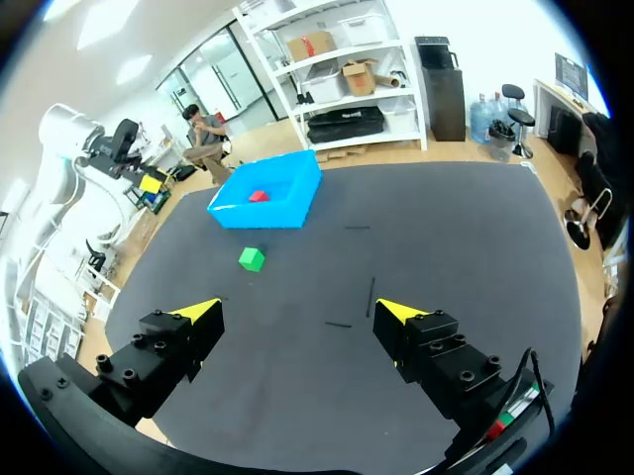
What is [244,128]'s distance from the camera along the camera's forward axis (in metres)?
3.672

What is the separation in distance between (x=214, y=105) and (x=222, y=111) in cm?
22.7

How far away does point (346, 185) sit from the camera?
16.81 inches

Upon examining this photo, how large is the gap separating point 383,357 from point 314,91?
1.732m

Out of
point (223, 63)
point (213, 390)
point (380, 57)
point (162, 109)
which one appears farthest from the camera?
point (162, 109)

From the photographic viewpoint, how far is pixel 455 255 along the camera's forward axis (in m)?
0.240

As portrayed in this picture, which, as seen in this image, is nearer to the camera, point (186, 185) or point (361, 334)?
point (361, 334)

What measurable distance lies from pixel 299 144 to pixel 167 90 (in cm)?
356.9

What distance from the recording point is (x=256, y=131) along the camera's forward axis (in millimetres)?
3517

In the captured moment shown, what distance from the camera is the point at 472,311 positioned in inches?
7.23

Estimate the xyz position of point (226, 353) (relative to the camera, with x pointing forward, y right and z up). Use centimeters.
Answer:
(27.3, -12.5, -19.5)

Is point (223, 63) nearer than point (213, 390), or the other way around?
point (213, 390)

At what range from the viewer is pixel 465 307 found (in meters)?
0.192

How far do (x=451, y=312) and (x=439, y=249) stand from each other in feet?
0.311

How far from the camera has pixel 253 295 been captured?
13.16 inches

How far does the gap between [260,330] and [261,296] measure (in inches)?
2.33

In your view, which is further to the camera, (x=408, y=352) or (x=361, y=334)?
(x=361, y=334)

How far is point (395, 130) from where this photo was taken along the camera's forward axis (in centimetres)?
150.2

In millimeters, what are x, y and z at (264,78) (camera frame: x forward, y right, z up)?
(2859, -716, 2614)

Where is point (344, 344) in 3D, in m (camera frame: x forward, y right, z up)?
(0.230, 0.048, -0.142)

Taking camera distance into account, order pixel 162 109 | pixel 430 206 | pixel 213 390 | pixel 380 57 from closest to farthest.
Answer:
1. pixel 213 390
2. pixel 430 206
3. pixel 380 57
4. pixel 162 109

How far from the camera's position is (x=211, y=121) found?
2.065 m

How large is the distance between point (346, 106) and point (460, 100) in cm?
111.3
